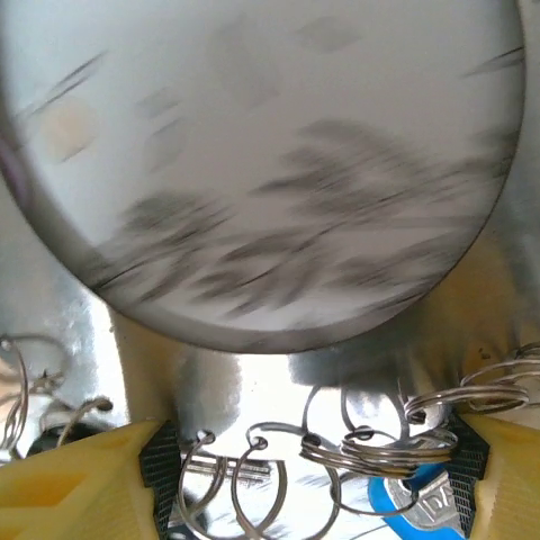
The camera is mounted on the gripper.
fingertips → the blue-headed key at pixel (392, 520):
3.2 cm.
